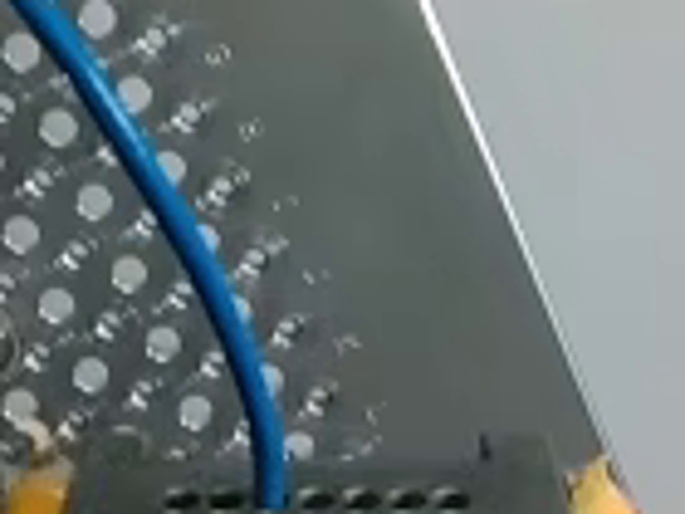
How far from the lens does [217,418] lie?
0.373 metres

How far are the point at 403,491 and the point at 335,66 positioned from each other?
248 millimetres

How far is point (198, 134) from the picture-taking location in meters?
0.358

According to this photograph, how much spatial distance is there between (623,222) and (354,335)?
7.4cm

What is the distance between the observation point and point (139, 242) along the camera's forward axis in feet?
1.191

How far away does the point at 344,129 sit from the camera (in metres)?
0.360

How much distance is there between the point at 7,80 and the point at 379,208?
0.095 meters

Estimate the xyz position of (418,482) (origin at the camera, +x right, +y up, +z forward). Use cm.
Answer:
(0.6, -1.8, 11.8)

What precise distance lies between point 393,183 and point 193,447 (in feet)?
0.279

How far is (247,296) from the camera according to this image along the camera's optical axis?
367mm

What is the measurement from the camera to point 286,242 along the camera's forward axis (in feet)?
1.198

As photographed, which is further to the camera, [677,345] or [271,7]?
[677,345]

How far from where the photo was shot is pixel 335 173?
1.188 ft

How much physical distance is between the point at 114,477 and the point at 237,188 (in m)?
0.244

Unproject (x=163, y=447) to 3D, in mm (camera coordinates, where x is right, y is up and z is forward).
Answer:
(-46, -49, 374)

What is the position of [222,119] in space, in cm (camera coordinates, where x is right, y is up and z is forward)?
(-2.9, 3.3, 35.8)

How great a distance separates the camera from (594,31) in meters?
0.367

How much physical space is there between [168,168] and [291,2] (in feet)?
0.163

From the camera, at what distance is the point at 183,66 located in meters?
0.355
